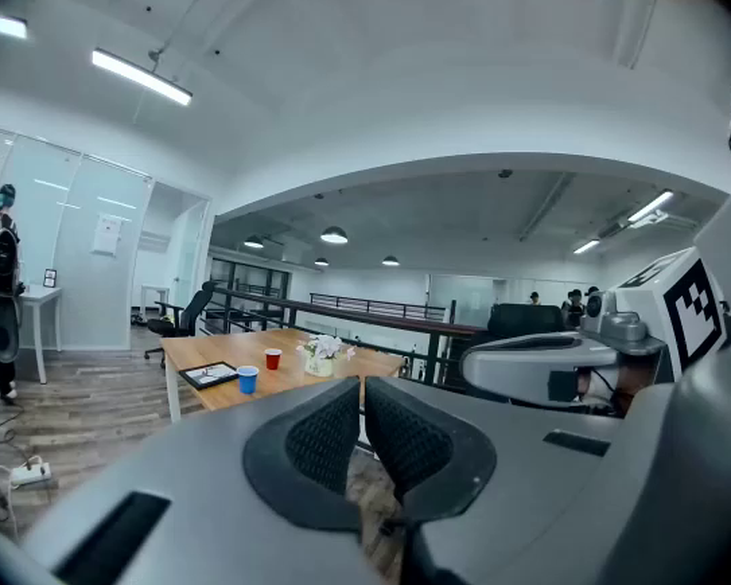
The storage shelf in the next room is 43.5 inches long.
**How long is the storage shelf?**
43.5 inches.

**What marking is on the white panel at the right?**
A black and white square-patterned marker.

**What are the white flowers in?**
The white flowers are in a pale pot on the table.

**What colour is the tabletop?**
The tabletop is light brown.

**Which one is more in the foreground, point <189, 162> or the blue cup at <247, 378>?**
the blue cup at <247, 378>

